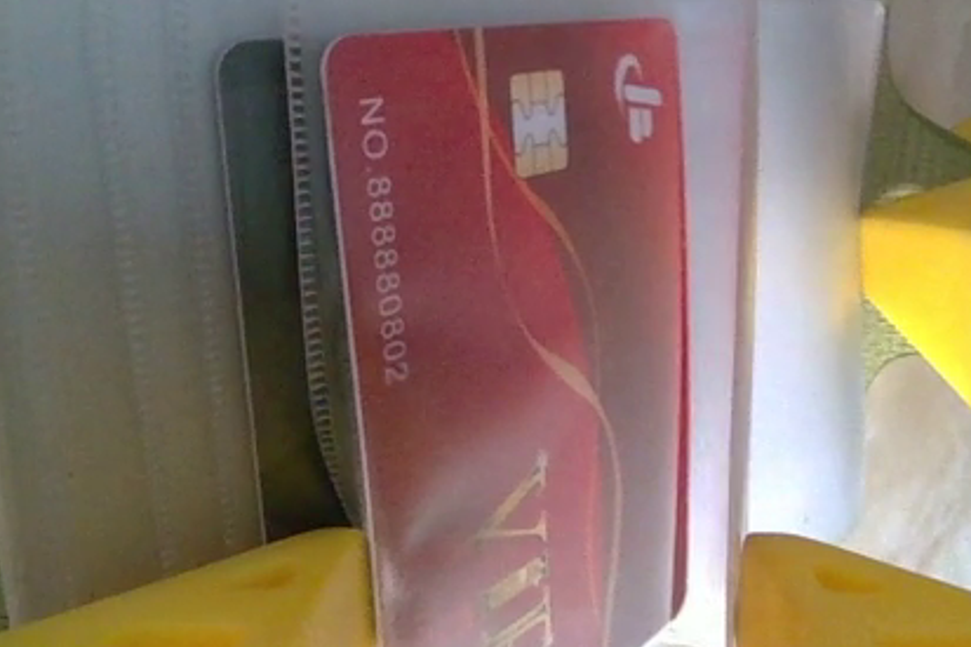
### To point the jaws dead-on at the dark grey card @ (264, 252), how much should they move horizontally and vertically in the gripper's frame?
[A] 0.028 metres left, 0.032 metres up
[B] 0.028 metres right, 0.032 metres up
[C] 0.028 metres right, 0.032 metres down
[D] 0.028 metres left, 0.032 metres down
A

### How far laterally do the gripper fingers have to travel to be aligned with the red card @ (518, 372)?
0.004 metres left

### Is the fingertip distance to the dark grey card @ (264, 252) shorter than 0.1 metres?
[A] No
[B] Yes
B

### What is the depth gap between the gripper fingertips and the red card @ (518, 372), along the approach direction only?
0.011 metres

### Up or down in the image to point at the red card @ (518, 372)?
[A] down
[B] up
B

